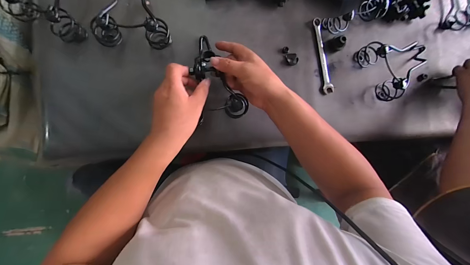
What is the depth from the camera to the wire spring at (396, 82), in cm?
48.8
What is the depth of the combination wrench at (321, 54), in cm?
49.4
